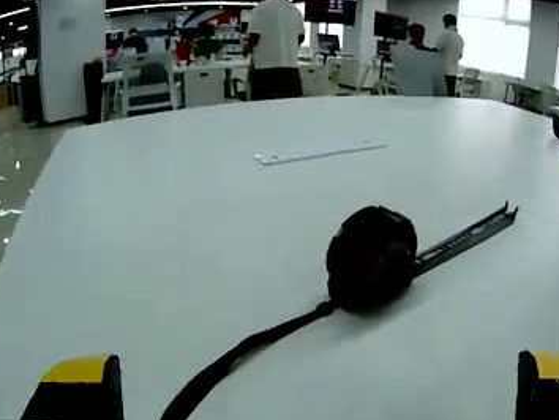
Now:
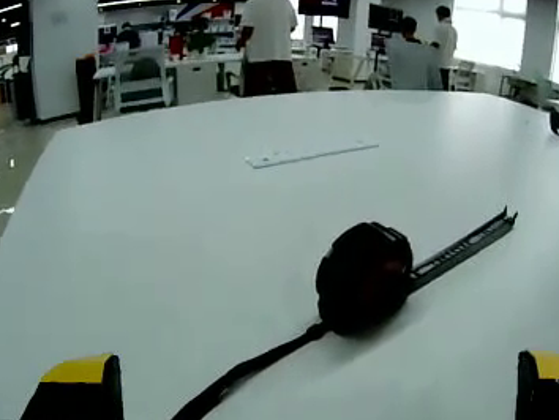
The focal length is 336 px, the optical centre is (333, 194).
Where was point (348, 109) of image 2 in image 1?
[354, 113]
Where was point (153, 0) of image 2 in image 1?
[160, 7]
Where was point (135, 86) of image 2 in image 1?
[143, 90]
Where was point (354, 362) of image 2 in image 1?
[361, 338]
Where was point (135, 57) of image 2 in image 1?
[142, 62]
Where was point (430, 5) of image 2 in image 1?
[435, 12]
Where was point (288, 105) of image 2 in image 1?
[295, 108]
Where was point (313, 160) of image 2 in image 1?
[321, 159]
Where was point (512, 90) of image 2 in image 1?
[517, 98]
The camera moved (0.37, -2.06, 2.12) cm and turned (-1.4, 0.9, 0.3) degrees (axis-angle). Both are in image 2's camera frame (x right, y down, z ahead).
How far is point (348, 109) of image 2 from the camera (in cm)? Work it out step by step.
Match in image 1: (354, 113)
Lens distortion: small
With the camera's turn undone = (354, 113) rotated by (1.4, -0.9, -0.3) degrees = (348, 104)
Shift in y = 104 - 109 = -5 px, too small to triangulate
Depth ≈ 104.4 cm
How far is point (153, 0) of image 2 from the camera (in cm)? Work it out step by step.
Match in image 1: (160, 7)
Lens distortion: too large to triangulate
Depth ≈ 515.6 cm
